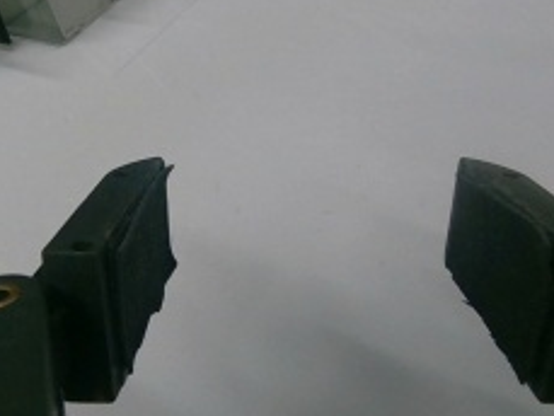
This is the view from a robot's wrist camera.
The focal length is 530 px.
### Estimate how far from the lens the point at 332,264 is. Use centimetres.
around 14.8cm

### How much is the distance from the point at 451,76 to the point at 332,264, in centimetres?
around 9.5cm

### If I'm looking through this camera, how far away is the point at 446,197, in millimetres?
around 159mm

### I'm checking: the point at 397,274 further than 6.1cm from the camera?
yes

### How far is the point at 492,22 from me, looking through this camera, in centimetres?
around 21.5cm

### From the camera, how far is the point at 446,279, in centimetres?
around 14.1cm

